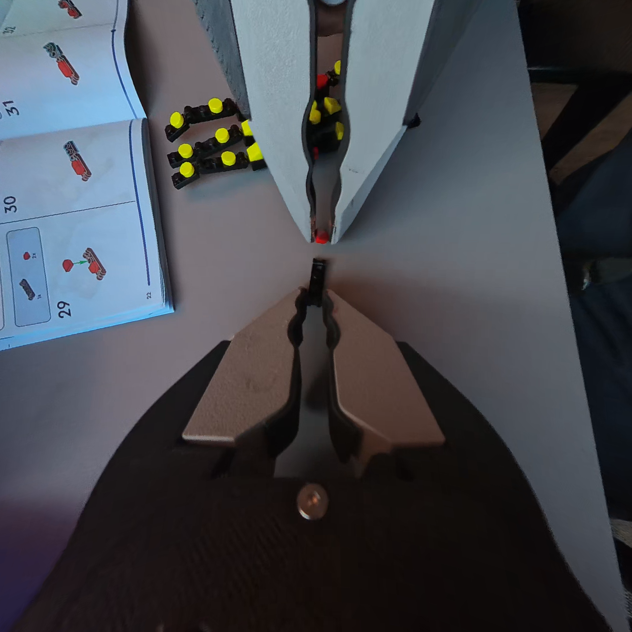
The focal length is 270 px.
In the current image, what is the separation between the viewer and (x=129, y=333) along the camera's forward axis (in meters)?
0.148

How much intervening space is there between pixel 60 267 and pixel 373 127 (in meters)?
0.177

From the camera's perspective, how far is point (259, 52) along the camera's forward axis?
3.54 inches

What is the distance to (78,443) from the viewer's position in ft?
0.446

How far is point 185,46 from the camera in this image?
18.9 centimetres

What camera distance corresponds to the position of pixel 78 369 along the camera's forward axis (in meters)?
0.143

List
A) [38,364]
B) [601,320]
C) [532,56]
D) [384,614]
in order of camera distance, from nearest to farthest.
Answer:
1. [384,614]
2. [38,364]
3. [601,320]
4. [532,56]

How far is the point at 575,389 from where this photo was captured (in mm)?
147

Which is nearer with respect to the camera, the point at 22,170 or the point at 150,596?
the point at 150,596

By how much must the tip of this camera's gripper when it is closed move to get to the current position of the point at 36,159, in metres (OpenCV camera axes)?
(-0.164, -0.077, 0.004)

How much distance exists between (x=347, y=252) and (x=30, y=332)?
0.590 feet

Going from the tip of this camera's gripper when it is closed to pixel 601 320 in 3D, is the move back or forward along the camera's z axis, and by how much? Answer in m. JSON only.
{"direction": "forward", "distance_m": 0.029}

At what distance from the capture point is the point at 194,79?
18.3 cm

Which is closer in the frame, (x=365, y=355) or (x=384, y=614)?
(x=384, y=614)

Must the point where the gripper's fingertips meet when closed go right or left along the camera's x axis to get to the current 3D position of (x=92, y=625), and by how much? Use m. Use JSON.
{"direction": "left", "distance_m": 0.031}

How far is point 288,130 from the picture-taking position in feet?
0.348

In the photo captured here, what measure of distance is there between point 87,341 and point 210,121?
0.157 meters

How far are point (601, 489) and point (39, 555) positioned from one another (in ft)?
0.920

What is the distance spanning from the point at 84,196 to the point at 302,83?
14.2 cm

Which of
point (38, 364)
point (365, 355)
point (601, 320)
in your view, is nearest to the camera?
point (365, 355)

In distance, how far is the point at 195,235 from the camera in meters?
0.161

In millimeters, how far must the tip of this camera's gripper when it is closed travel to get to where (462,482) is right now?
113

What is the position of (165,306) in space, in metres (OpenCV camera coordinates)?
(-0.083, -0.005, 0.145)

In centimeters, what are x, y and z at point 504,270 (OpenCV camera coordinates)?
(11.5, -2.7, 16.1)

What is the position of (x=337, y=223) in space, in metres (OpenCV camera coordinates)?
(0.011, -0.048, 0.137)

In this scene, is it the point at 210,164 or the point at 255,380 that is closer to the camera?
the point at 255,380

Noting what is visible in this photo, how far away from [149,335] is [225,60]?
13.0 cm
